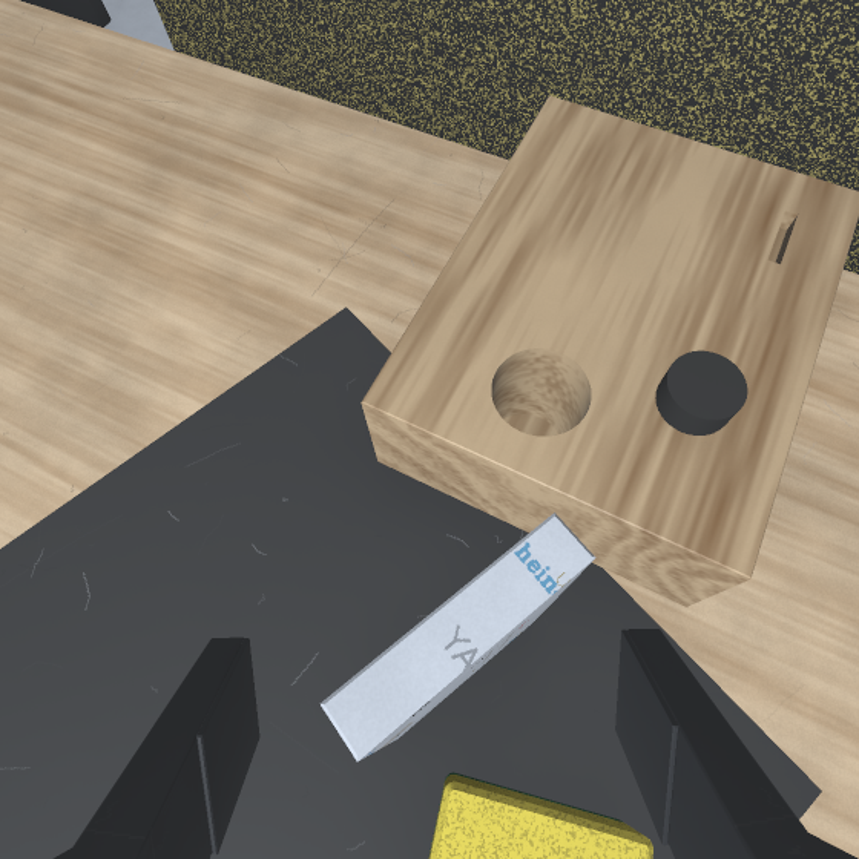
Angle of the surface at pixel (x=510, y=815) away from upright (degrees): 89
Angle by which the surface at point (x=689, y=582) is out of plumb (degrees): 0
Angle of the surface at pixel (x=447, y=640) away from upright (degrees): 90
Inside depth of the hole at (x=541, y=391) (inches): 2.2
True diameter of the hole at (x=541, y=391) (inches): 1.4
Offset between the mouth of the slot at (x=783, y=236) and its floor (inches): 0.4
